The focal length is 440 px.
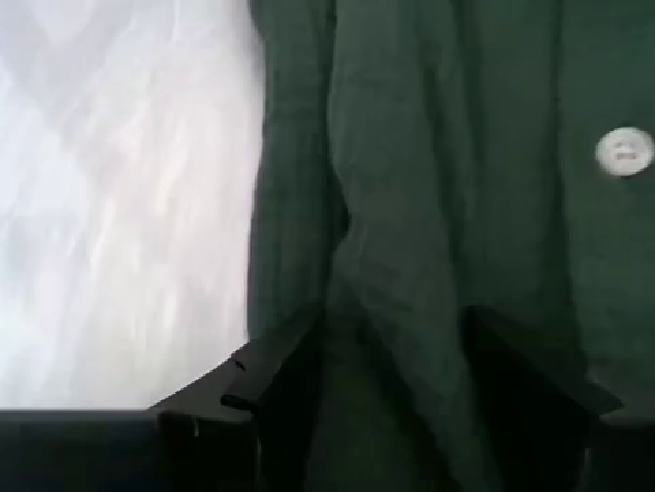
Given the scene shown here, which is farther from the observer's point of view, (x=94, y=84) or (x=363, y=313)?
(x=94, y=84)

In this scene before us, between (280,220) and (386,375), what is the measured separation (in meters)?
0.05

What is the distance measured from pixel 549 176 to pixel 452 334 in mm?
48

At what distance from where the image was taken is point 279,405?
68 millimetres

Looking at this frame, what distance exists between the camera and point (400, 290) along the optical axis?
0.320 feet

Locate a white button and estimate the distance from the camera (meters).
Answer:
(625, 151), 0.104 meters

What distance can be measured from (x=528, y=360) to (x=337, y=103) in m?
0.07

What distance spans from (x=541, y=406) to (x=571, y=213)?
5.3 centimetres

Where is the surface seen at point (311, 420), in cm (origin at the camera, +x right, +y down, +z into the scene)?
(-0.3, 3.7, 9.3)

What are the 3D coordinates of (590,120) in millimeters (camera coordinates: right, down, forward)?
(66, -32, 108)

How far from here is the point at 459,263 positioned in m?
0.11

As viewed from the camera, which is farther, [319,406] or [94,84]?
[94,84]

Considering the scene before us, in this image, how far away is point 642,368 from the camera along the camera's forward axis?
0.290 feet

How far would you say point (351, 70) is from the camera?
4.47 inches

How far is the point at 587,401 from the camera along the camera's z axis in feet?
0.19

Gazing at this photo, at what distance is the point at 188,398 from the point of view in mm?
62

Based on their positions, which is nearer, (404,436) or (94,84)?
(404,436)

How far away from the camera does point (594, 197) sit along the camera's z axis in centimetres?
10.2
